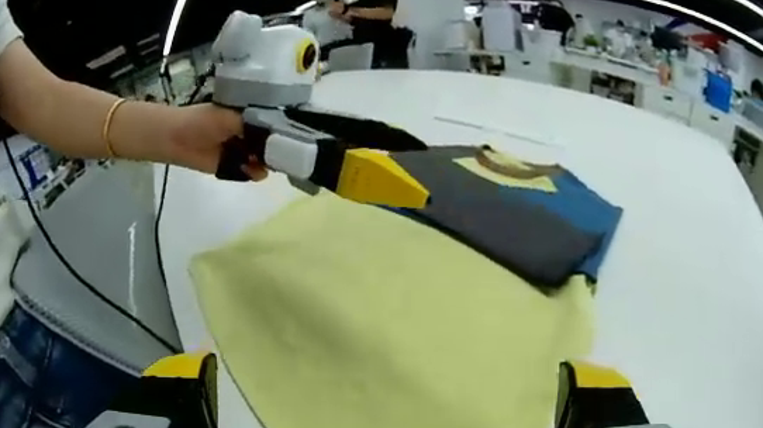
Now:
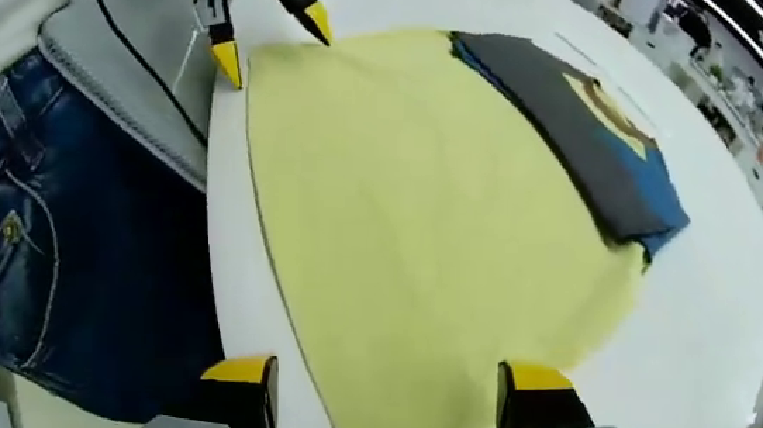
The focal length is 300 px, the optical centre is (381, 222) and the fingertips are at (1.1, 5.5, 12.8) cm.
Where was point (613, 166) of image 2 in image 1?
[526, 219]
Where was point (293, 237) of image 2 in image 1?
[283, 417]
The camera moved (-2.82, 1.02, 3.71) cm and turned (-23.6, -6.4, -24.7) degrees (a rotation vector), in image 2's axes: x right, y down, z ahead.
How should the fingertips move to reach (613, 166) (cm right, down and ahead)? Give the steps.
Same point in image 1: (526, 219)
Lens distortion: too large to triangulate
Depth by eye ~ 21.1 cm
Right of the camera ~ 21.2 cm
Down from the camera ~ -5.2 cm
Offset = (right, down, depth) - fingertips = (21.2, -5.2, 21.1) - (1.1, 5.5, 12.8) = (20.1, -10.7, 8.3) cm
Between the fingers? no
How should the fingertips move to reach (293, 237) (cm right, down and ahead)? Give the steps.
Same point in image 1: (283, 417)
Lens distortion: too large to triangulate
Depth by eye ~ 16.0 cm
Right of the camera ~ -4.9 cm
Down from the camera ~ 0.8 cm
Offset = (right, down, depth) - fingertips = (-4.9, 0.8, 16.0) - (1.1, 5.5, 12.8) = (-6.0, -4.7, 3.2) cm
Between the fingers? no
